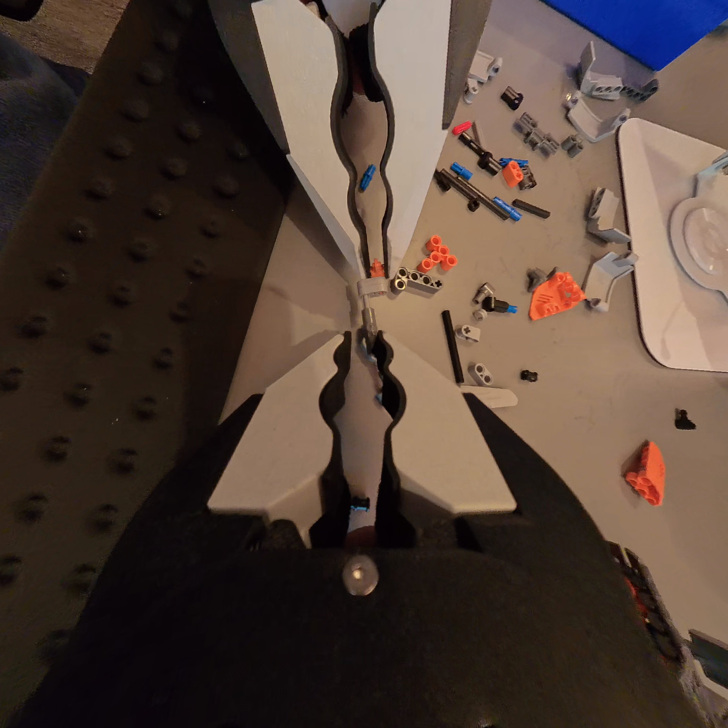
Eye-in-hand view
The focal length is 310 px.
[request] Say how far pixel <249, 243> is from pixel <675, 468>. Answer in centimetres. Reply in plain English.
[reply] Straight-line distance, pixel <249, 243> to pixel <675, 468>: 33.4 cm.
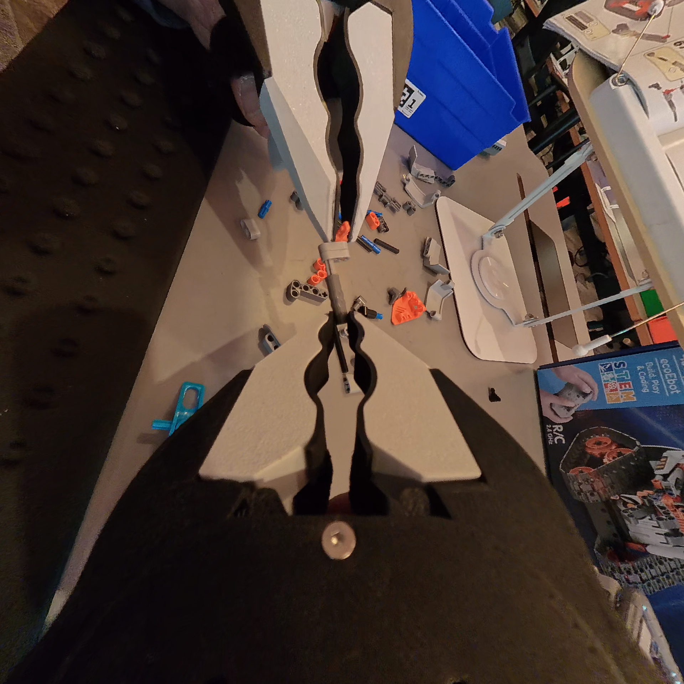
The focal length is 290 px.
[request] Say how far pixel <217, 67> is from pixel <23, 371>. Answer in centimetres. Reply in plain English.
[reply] Straight-line distance, pixel <217, 67> to pixel <23, 371>: 16.2 cm.
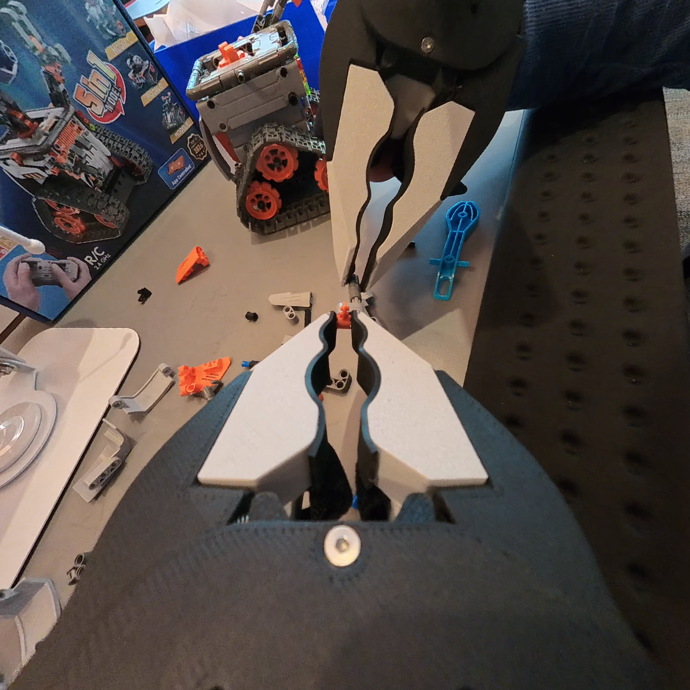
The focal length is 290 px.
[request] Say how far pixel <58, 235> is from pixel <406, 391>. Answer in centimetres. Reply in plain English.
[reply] Straight-line distance, pixel <58, 235> to pixel <406, 391>: 41.9 cm.
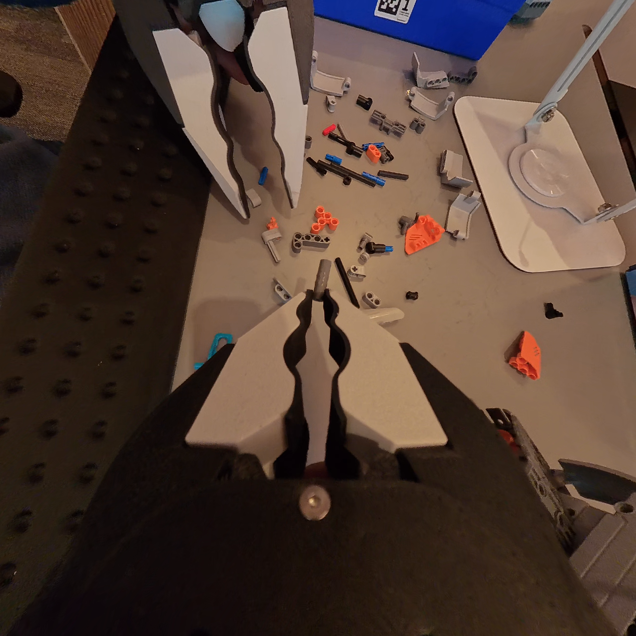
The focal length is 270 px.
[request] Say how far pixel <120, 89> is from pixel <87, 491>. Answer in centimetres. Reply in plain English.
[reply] Straight-line distance, pixel <120, 89> to pixel <87, 491>: 28.0 cm.
